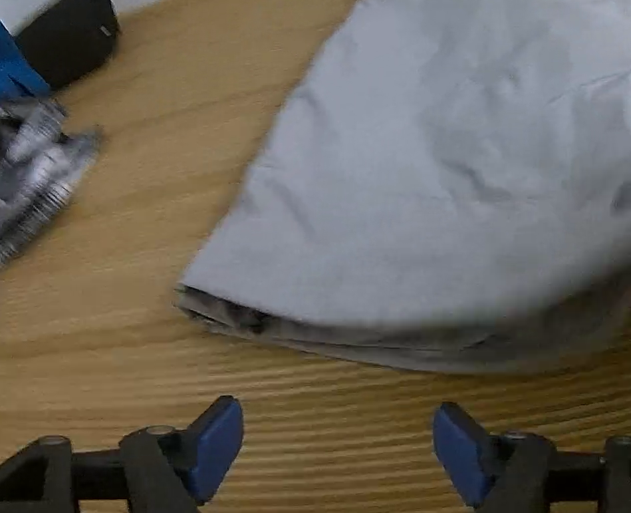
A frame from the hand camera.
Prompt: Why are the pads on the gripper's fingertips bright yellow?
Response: They aren't yellow; they're dark blue.

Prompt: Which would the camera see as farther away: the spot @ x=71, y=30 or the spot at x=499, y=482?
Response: The spot @ x=71, y=30

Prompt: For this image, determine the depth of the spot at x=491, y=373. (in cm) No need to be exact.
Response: 20 cm

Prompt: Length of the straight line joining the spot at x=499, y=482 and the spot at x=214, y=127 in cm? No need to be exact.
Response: 39 cm

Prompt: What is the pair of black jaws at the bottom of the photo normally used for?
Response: Gripping and picking things up.

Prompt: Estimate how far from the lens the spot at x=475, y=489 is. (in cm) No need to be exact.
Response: 9 cm

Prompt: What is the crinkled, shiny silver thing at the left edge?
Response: It looks like a crumpled piece of silvery wrapper or packaging, though only part of it is in view.

